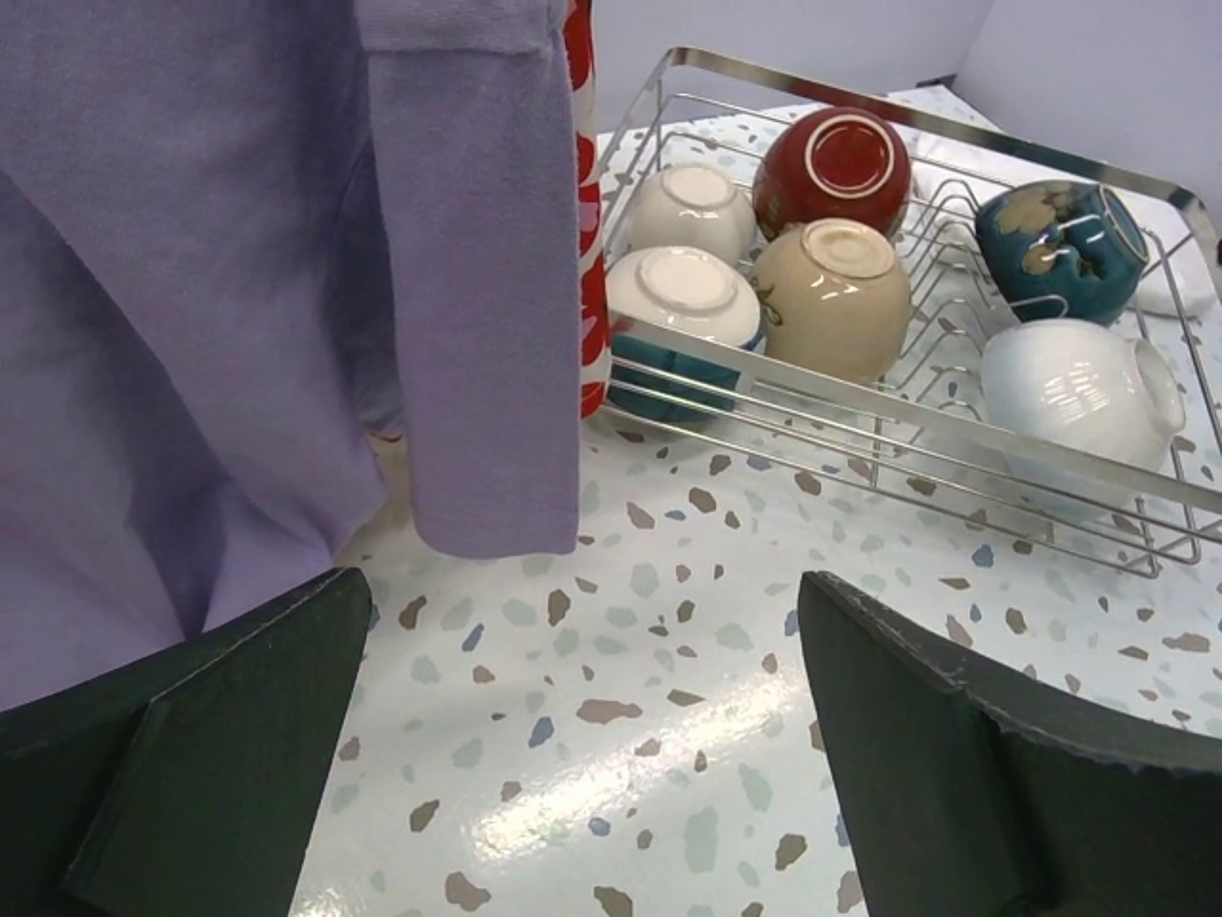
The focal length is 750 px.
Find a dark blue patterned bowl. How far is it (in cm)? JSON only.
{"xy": [1062, 239], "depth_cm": 46.4}
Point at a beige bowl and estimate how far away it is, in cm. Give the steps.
Location: (829, 281)
Opposite edges: (753, 273), (910, 318)
Size in pixels = sqrt((910 - 753)^2 + (318 - 273)^2) = 163 px
Actual size: about 10.1 cm
Depth = focal length * actual size / size in pixels = 750 * 10.1 / 163 = 46.5 cm
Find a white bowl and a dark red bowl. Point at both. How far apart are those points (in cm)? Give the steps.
White bowl: pixel (684, 205), depth: about 51.2 cm
Dark red bowl: pixel (837, 163), depth: about 50.0 cm
Offset across the image: about 10.5 cm
Depth offset = 51.2 - 50.0 = 1.2 cm
Distance = sqrt(offset across the image^2 + depth offset^2) = sqrt(10.5^2 + 1.2^2) = 10.6 cm
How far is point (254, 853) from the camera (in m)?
0.101
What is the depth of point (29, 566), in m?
0.247
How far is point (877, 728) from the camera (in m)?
0.105
